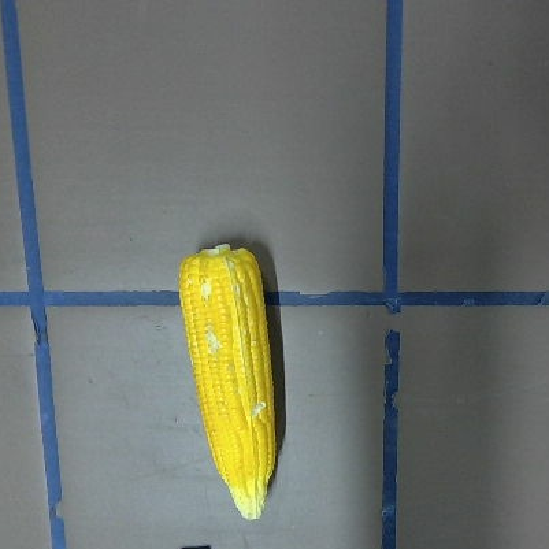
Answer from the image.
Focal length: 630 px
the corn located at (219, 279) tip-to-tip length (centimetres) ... 18.2
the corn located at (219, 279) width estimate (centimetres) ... 4.7
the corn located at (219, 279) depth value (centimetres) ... 37.7
